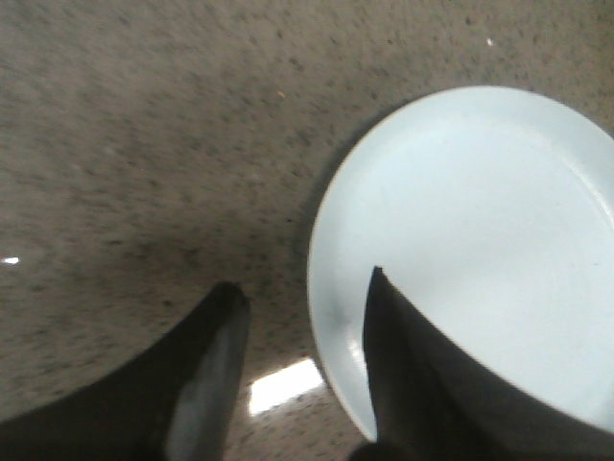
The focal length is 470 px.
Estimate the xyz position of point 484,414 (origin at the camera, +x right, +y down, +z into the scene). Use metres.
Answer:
(0.025, 0.029, 0.067)

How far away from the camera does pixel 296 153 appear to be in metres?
0.219

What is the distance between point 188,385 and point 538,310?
7.82 inches

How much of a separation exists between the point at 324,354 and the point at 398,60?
143 mm

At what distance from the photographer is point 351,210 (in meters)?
0.209

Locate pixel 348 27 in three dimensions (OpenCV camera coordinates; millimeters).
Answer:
(20, -88, 230)

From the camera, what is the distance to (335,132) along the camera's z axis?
0.223 m

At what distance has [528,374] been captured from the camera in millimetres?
219

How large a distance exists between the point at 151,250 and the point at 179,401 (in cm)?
14.0

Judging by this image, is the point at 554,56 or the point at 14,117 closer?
the point at 14,117

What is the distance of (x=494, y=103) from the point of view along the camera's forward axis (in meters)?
0.218

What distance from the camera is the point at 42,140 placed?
0.658 feet

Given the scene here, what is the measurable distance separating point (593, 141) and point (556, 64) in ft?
0.165

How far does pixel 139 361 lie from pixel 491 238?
0.186m

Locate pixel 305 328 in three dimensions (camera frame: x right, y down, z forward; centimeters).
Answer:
(-0.1, 5.3, 21.0)

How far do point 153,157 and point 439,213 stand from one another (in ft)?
0.439

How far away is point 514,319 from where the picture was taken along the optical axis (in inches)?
8.76

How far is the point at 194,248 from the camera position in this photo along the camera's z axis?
0.675ft

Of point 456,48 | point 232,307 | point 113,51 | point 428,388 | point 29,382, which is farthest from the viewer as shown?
point 456,48

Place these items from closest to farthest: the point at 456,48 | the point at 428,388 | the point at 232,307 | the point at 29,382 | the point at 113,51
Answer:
1. the point at 428,388
2. the point at 232,307
3. the point at 29,382
4. the point at 113,51
5. the point at 456,48

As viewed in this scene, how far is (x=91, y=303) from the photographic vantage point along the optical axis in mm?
197

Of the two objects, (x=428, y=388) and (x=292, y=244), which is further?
(x=292, y=244)

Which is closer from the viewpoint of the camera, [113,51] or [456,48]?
[113,51]
